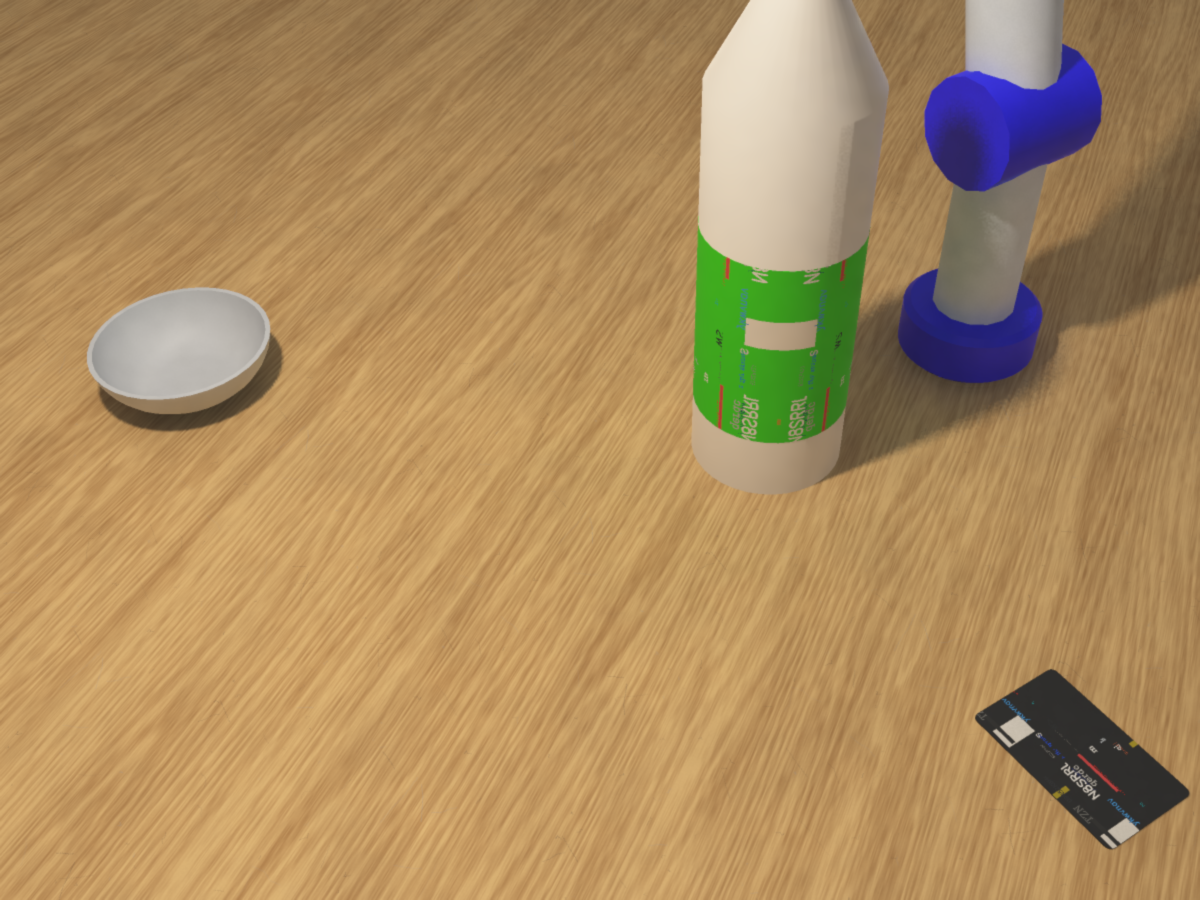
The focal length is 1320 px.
- how far away is the bowl @ 180,350 from the camera in this shot
Report lengths in inches. Round it. Say it as you would aloud.
- Thirty-four inches.
- 10 inches — is the card @ 1082,758 closer than that to the camera? Reply YES or NO.
- NO.
- Along the viewing direction, how far away is the spot at 1118,889? Report lengths in inches. Round it. Say it as you would aloud.
- Twenty-three inches.
